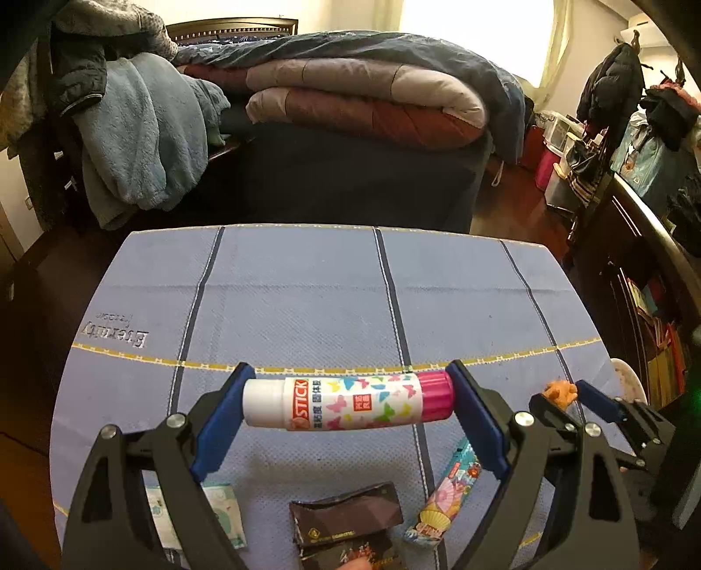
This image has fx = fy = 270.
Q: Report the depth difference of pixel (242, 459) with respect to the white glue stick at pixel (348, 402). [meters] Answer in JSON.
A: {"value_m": 0.034}
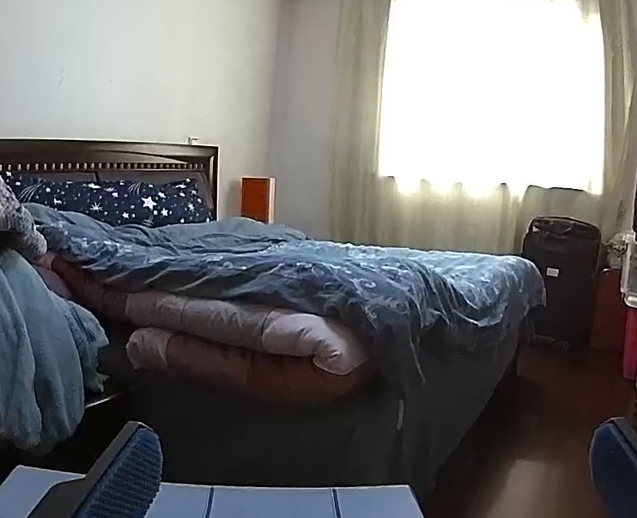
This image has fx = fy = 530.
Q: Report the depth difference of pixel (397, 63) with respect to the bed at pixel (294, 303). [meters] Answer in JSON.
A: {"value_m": 2.499}
